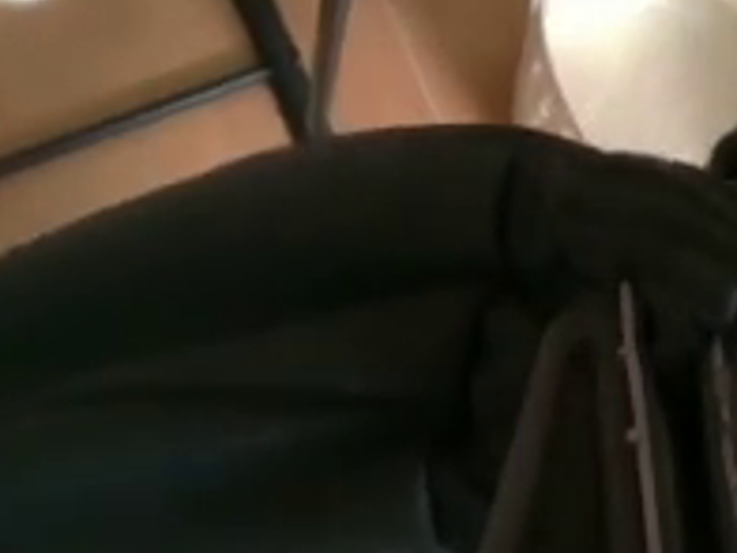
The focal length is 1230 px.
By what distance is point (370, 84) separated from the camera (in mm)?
1407

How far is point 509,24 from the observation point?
1437mm

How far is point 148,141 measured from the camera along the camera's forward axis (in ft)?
4.554

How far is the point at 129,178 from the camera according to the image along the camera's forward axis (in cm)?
136.7

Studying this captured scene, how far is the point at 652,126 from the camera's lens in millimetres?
1427

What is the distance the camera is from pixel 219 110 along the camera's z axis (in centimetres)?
139.8

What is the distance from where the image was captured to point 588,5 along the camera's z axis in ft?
4.592

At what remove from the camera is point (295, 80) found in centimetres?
139.2
